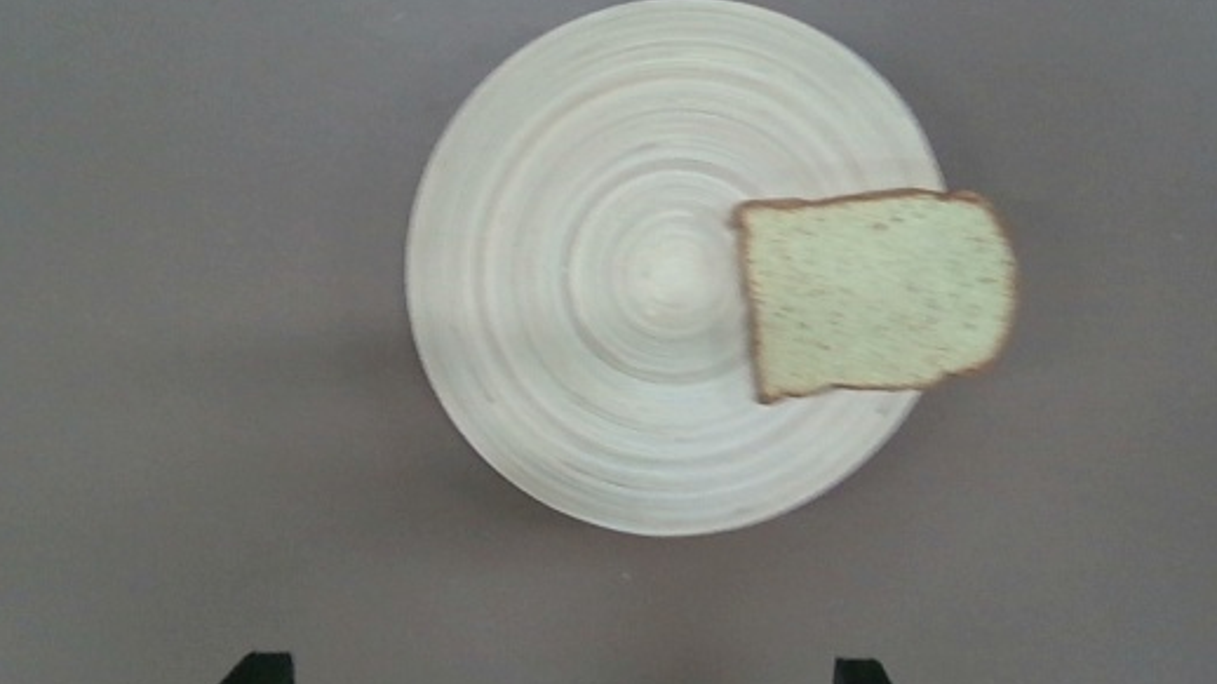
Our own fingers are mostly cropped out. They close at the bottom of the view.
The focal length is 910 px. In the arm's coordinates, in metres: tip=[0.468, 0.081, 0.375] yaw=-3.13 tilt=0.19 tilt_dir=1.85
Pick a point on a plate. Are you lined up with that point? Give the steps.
Plate: pixel (574, 276)
Going straight down, the gripper lands at: (572, 267)
Gap right in the picture ≈ 0.001 m
Gap up in the picture ≈ -0.005 m
Picture right, in the arm's axes = (cos(yaw), sin(yaw)) = (cos(-3.13), sin(-3.13)) = (-1.000, -0.012)
Picture up, in the arm's axes = (-sin(yaw), cos(yaw)) = (0.012, -1.000)
Move = gap right · picture right + gap up · picture up = 0.001 · (-1.000, -0.012) + (-0.005) · (0.012, -1.000) = (-0.001, 0.005) m
New position = tip + move = (0.468, 0.081) + (-0.001, 0.005) = (0.467, 0.086) m
Distance to move = √((-0.001)² + 0.005²) = 0.005 m
Lined up (within 0.02 m)? 0.005 < 0.02, so yes
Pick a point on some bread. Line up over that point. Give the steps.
Bread: pixel (877, 287)
Going straight down, the gripper lands at: (572, 267)
Gap right in the picture ≈ 0.166 m
Gap up in the picture ≈ -0.008 m
Picture right, in the arm's axes = (cos(yaw), sin(yaw)) = (cos(-3.13), sin(-3.13)) = (-1.000, -0.012)
Picture up, in the arm's axes = (-sin(yaw), cos(yaw)) = (0.012, -1.000)
Move = gap right · picture right + gap up · picture up = 0.166 · (-1.000, -0.012) + (-0.008) · (0.012, -1.000) = (-0.166, 0.006) m
New position = tip + move = (0.468, 0.081) + (-0.166, 0.006) = (0.302, 0.087) m
Distance to move = √((-0.166)² + 0.006²) = 0.166 m
Already lined up (within 0.02 m)? 0.166 ≥ 0.02, so no
